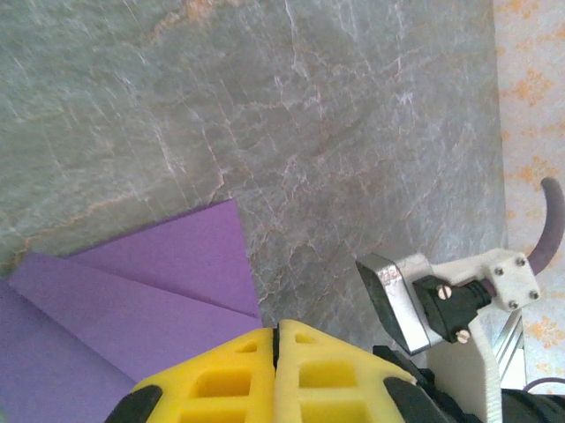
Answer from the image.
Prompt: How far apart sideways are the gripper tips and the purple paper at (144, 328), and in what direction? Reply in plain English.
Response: The side-to-side move that centers the gripper on the purple paper at (144, 328) is 0.050 metres to the left.

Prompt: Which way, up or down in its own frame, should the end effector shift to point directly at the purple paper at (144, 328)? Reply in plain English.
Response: In the tool frame, the vertical direction toward the purple paper at (144, 328) is down.

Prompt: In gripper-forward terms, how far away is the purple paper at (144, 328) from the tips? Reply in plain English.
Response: Counting only the direction the gripper points, the purple paper at (144, 328) is ahead of the jaw tips by 0.025 metres.

